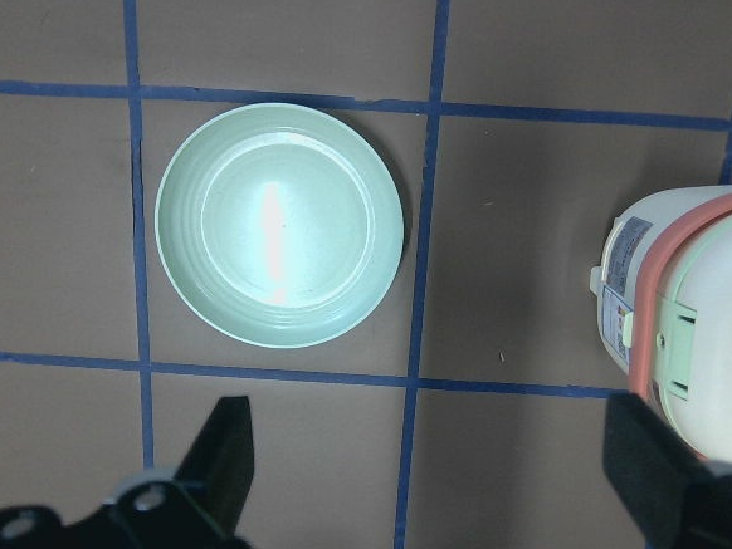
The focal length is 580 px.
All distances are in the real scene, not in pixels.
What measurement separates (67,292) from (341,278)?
9.44 inches

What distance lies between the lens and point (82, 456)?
542 mm

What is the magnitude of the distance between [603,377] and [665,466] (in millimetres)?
419

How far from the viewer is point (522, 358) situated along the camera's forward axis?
1.655 ft

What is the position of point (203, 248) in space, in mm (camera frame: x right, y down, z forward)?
(-137, -22, 494)

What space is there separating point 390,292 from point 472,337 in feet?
0.267

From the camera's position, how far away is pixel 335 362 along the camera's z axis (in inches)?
20.22

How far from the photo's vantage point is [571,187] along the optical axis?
1.561 ft

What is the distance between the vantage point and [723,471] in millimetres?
109

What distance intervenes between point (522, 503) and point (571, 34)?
1.336ft

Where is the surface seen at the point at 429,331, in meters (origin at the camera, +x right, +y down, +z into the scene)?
(0.055, 0.049, 0.504)

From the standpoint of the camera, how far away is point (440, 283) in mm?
496

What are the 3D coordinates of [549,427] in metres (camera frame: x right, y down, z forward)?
(0.163, 0.137, 0.516)

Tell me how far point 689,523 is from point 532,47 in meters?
0.426

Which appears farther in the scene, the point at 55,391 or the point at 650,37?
the point at 55,391

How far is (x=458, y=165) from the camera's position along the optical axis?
47.7 centimetres

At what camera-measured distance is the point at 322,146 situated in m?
0.474

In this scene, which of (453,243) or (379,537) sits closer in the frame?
(453,243)

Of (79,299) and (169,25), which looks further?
(79,299)

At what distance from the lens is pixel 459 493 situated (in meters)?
0.531

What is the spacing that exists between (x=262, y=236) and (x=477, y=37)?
238mm
